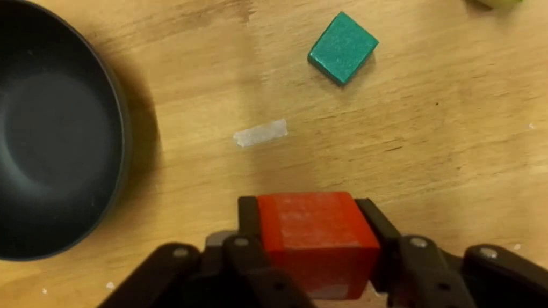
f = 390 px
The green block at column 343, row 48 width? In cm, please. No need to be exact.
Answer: 3 cm.
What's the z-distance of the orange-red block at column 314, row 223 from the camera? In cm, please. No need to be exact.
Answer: 14 cm.
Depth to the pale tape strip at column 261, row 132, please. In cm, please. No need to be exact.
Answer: 30 cm.
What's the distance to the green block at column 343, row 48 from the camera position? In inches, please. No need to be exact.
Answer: 10 in.
